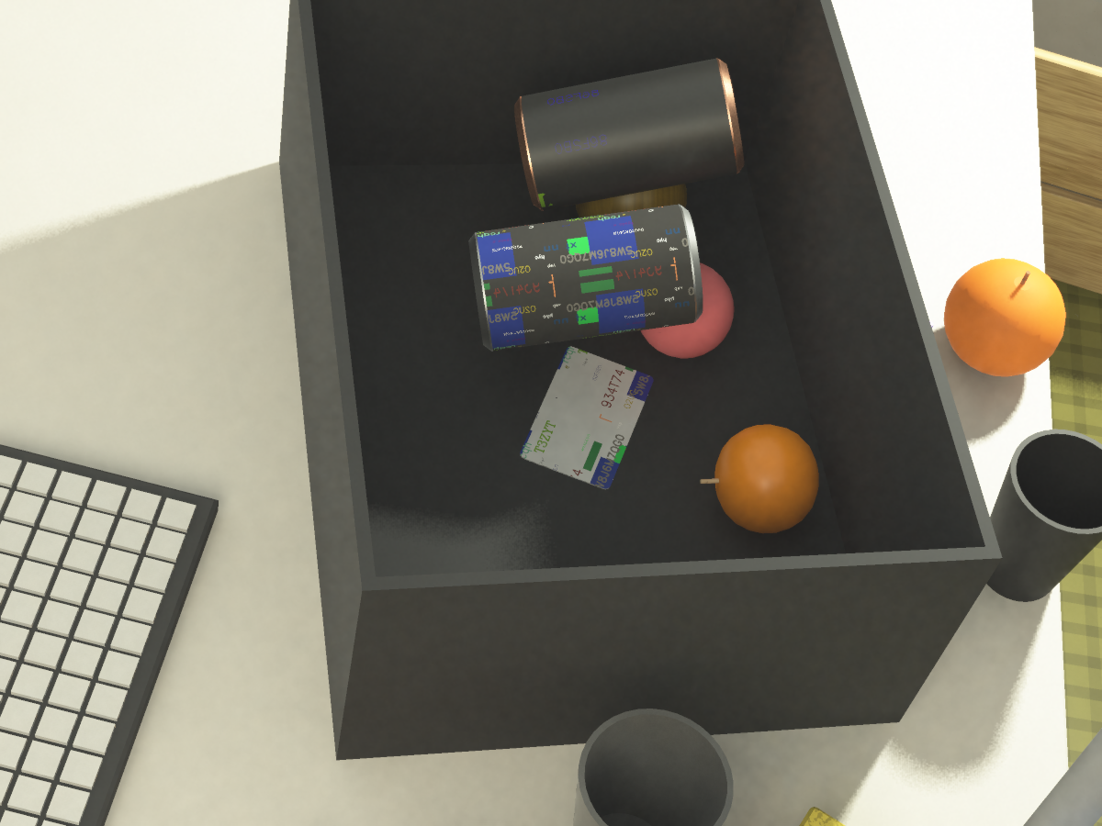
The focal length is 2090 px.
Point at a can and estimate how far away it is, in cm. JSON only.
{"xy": [586, 277], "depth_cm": 112.5}
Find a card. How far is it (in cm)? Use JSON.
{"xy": [587, 418], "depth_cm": 119.4}
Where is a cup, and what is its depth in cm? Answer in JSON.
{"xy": [1059, 495], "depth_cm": 116.3}
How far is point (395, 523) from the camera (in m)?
1.136
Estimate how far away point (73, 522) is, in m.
1.090
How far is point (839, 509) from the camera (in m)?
1.176
